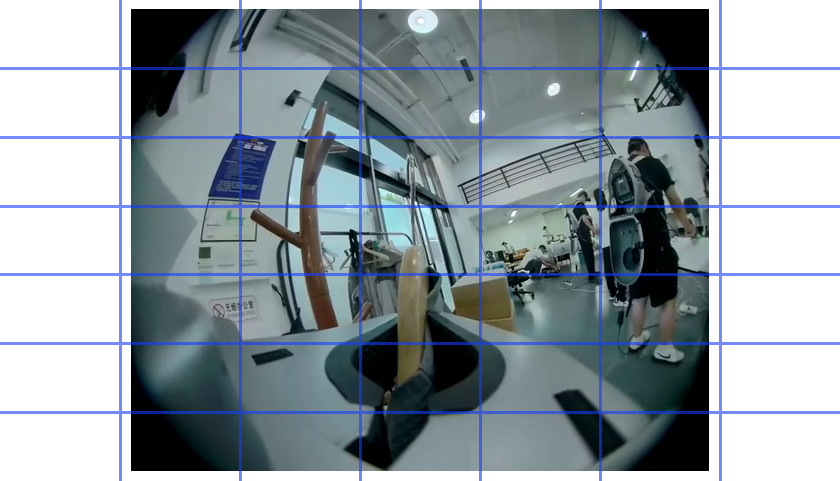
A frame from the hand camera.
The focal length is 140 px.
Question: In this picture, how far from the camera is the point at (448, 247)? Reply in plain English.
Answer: The point at (448, 247) is at a depth of 313 centimetres.

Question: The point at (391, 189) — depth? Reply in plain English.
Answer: The depth of the point at (391, 189) is 197 centimetres.

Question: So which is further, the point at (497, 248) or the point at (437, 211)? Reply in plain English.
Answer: Given the point at (497, 248) and the point at (437, 211), the farther one from the lens is the point at (497, 248).

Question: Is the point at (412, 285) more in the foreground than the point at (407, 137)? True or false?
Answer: true

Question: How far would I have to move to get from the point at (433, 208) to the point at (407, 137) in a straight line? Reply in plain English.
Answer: The point at (433, 208) and the point at (407, 137) are 221 centimetres apart.

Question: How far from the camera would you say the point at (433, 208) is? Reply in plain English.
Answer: The photo places the point at (433, 208) at a depth of 294 centimetres.

